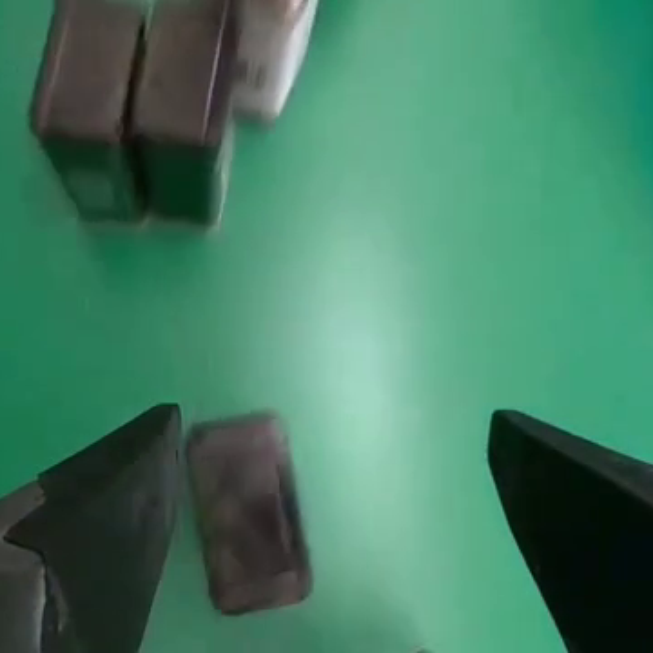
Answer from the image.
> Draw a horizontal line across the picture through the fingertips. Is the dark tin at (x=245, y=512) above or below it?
below
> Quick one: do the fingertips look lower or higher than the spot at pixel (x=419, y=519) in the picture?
higher
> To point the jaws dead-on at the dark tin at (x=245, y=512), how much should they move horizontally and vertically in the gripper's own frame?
left 23mm, down 54mm
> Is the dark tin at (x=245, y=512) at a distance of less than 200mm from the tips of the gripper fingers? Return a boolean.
true
